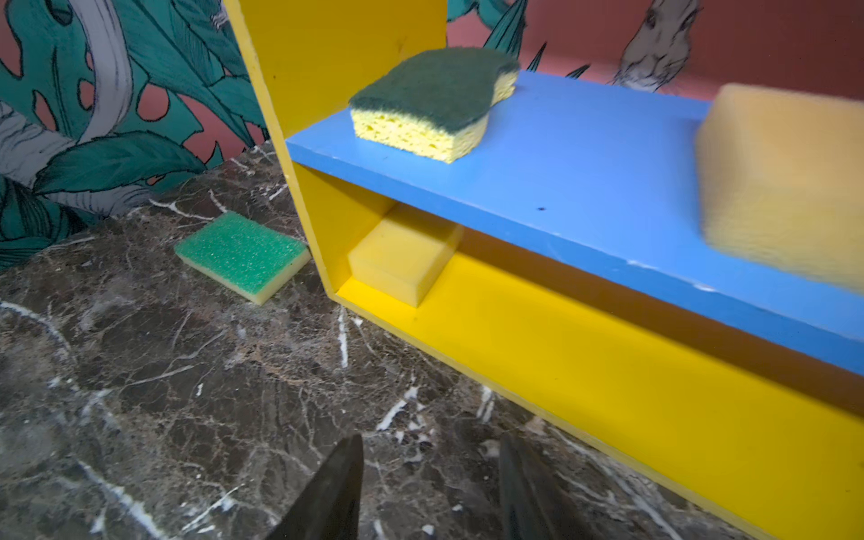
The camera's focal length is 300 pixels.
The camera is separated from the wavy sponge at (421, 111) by 14.8 centimetres.
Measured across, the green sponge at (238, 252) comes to 7.3 centimetres.
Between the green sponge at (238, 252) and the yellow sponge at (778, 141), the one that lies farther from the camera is the green sponge.
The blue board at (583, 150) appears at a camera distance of 16.9 centimetres.
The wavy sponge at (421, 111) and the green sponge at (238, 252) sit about 24.4 centimetres from each other.
